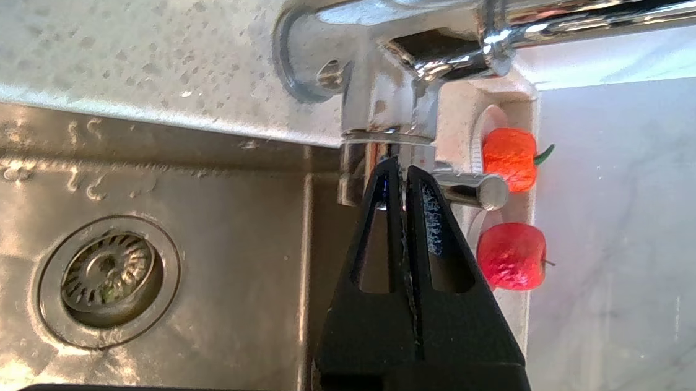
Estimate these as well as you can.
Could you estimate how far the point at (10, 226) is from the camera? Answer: 0.31 m
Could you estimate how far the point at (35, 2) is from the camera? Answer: 0.14 m
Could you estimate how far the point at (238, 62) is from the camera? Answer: 0.20 m
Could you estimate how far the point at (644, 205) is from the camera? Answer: 0.44 m
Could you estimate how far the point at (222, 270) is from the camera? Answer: 0.46 m
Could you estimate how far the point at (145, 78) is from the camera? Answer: 0.16 m
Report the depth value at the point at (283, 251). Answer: 0.53 m
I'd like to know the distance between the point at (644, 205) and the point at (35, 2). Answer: 0.54 m
